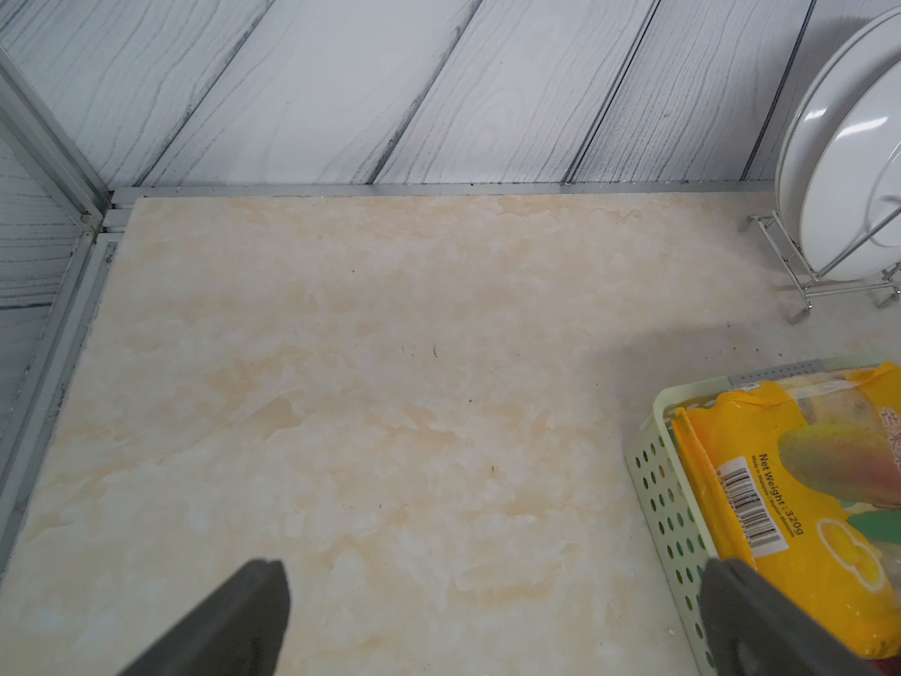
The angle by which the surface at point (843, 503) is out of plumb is 89°.
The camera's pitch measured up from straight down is 29°.
